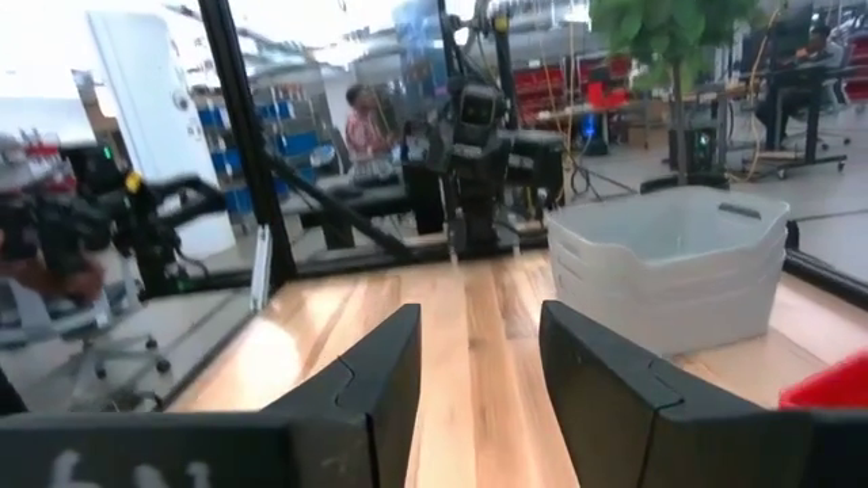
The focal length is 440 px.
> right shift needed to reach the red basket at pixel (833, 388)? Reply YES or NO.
YES
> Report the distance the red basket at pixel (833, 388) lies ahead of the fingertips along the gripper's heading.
Approximately 10.6 cm.
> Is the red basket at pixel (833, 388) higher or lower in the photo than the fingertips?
Lower.
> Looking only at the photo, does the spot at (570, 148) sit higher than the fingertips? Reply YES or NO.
YES.
